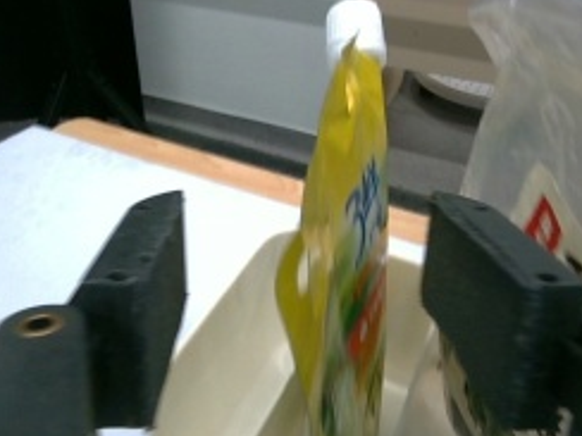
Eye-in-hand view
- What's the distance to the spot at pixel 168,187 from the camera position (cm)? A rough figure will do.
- 46 cm or so.
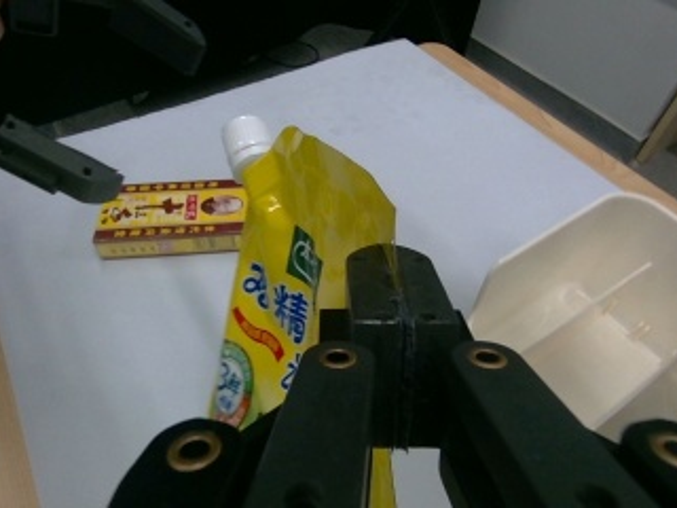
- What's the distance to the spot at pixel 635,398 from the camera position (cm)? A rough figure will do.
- 29 cm or so.
